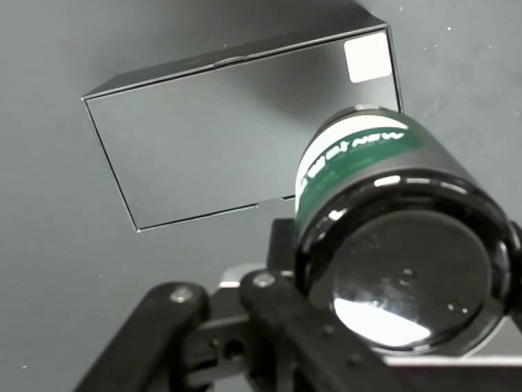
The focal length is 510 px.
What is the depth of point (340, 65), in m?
0.320
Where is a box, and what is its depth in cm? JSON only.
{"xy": [224, 135], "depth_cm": 33.6}
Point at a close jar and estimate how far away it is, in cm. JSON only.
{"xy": [405, 236], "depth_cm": 13.7}
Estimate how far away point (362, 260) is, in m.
0.139
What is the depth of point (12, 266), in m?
0.461
